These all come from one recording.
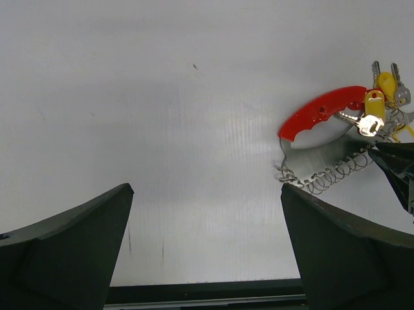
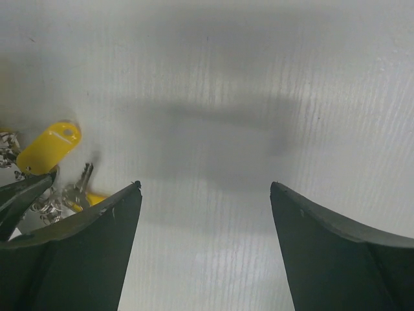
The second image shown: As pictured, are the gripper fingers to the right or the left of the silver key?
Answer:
right
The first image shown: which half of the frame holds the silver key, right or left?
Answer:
right
